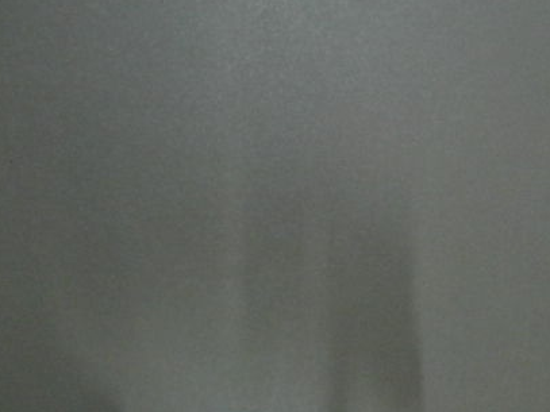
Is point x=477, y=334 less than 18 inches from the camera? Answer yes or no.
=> yes
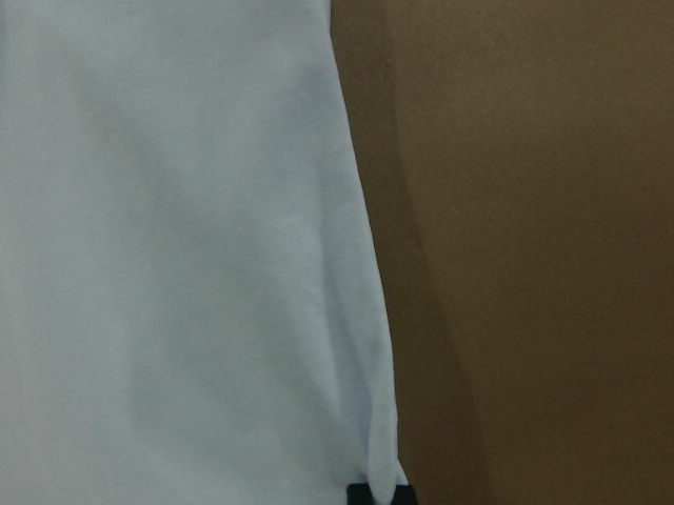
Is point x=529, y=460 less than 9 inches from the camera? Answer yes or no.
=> yes
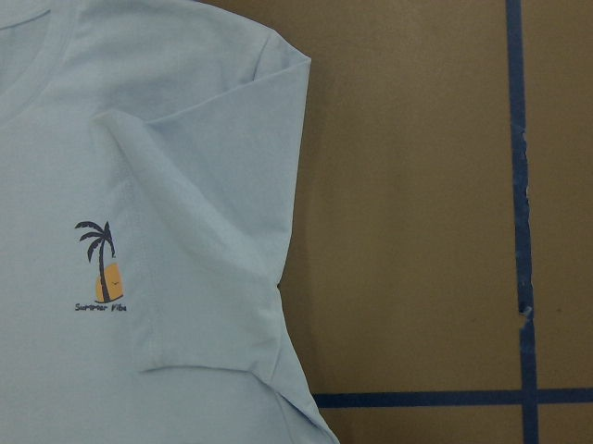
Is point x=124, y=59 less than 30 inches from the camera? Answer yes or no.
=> yes
